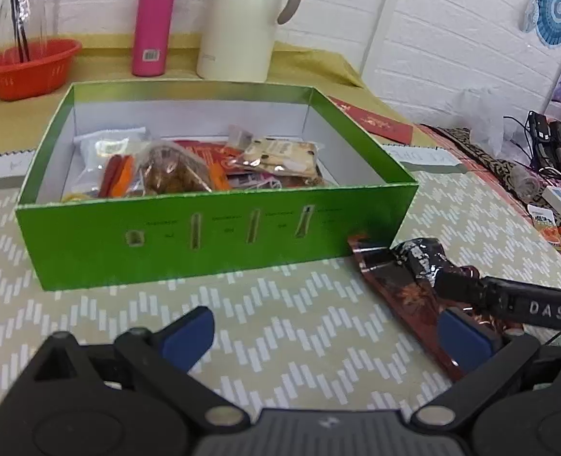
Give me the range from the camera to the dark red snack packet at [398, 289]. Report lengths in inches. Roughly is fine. Maybe 10 in.
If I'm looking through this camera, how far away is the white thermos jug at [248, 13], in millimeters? Around 507 mm.
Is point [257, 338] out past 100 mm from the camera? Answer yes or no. yes
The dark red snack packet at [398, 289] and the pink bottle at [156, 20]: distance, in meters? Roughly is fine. My estimate is 0.55 m.
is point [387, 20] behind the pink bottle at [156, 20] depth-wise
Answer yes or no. yes
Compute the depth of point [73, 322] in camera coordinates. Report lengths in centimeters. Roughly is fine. 19 cm, roughly.
